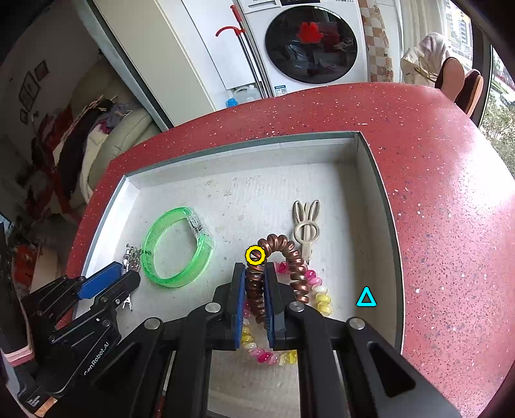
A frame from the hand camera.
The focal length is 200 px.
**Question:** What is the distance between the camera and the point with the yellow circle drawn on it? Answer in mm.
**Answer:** 118

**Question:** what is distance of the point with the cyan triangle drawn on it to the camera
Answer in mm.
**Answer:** 107

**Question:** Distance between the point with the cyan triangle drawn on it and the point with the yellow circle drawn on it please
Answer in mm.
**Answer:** 79

